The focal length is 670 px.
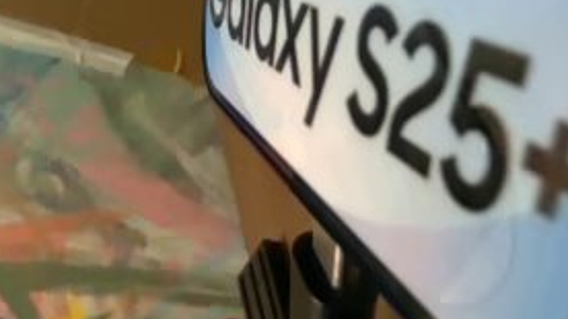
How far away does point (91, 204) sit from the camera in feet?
3.549

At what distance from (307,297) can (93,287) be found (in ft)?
3.987

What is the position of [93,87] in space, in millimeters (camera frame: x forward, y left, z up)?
(937, 261, 98)

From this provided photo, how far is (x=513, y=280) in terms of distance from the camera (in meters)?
0.034

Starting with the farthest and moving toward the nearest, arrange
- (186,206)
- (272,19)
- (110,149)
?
(186,206), (110,149), (272,19)

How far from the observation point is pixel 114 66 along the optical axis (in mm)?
911

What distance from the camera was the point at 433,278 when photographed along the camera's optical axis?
0.132 feet

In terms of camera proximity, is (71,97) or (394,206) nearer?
(394,206)

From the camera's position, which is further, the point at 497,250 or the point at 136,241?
the point at 136,241

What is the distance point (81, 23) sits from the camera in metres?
0.859

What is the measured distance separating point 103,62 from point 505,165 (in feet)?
2.987

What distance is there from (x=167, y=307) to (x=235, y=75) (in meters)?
1.277

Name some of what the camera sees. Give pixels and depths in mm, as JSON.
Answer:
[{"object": "phone", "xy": [472, 48], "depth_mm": 38}]

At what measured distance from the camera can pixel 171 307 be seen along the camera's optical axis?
1300 millimetres

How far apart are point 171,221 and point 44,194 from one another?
21.2cm

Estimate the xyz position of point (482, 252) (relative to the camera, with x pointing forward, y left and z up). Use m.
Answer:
(0.036, -0.011, -0.005)

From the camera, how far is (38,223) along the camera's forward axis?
1.083 meters

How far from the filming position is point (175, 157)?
41.43 inches
